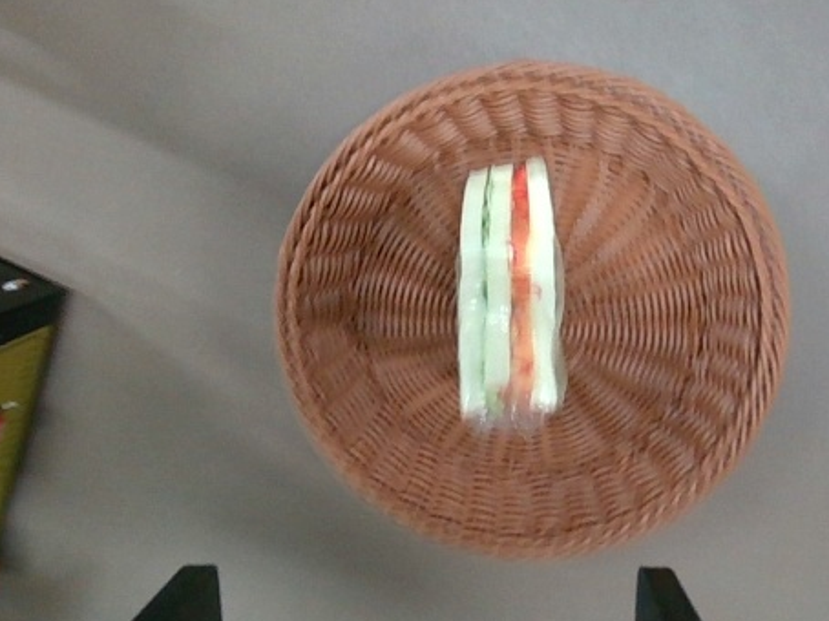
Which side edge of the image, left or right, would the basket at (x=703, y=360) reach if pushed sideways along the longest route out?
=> left
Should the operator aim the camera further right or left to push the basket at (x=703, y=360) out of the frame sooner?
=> left
